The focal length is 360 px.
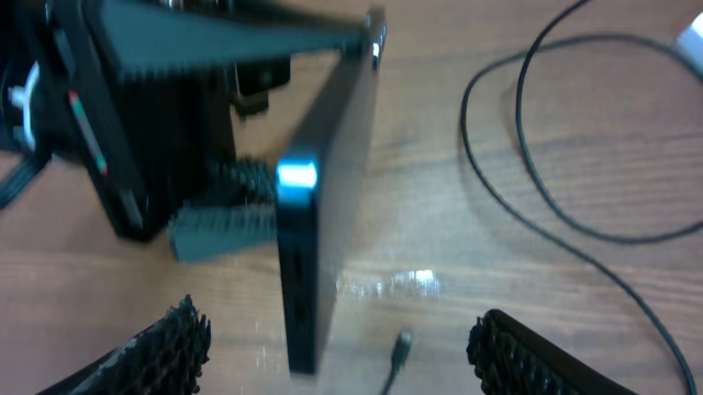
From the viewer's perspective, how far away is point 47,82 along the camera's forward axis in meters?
0.11

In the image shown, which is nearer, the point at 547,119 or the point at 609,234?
the point at 609,234

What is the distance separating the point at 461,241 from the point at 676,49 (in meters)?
0.27

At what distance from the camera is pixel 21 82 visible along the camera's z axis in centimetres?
12.4

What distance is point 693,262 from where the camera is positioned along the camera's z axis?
28.6 centimetres

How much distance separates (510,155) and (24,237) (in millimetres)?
523

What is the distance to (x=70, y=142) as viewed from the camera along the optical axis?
0.427 ft

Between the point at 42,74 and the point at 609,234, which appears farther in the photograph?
the point at 609,234

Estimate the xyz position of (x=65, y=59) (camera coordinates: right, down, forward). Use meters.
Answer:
(-0.087, -0.042, 0.109)

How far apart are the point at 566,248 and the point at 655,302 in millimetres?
75

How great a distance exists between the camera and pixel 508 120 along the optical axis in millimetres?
339

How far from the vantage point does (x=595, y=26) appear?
13.66 inches

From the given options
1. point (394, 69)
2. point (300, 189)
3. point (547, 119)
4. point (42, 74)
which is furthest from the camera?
point (394, 69)

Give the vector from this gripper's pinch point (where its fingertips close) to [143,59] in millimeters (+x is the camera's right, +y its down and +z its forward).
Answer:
(-61, -75, 10)

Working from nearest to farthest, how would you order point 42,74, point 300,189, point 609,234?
point 300,189
point 42,74
point 609,234

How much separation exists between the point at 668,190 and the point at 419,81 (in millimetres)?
239

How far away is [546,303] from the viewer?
0.30m

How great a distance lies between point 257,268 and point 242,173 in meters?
0.18

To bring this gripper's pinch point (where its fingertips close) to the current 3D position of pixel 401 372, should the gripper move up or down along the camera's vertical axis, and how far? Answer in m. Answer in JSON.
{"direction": "down", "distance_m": 0.115}

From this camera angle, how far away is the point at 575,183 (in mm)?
315

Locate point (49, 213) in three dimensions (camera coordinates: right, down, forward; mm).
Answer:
(-336, 19, 397)

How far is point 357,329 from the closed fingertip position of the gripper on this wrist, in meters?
0.24

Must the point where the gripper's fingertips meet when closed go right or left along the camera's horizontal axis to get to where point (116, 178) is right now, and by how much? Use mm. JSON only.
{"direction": "left", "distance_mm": 87}

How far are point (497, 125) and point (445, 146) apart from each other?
0.05 metres

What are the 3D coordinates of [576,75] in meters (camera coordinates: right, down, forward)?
(0.218, -0.116, 0.338)

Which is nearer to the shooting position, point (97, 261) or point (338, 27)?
point (338, 27)

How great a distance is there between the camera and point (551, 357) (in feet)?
0.22
